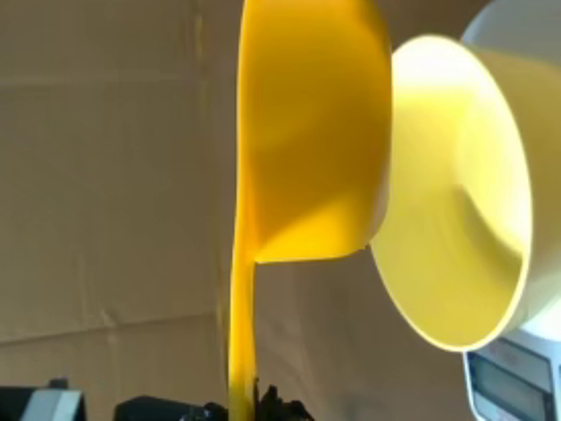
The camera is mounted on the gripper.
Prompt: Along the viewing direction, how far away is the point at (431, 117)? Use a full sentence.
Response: Relative to the camera, the point at (431, 117) sits at a depth of 292 mm.

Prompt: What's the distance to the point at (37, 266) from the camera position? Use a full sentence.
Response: Along the camera's viewing axis, the point at (37, 266) is 976 mm out.

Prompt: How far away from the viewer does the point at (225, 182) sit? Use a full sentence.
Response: The point at (225, 182) has a depth from the camera of 973 mm.

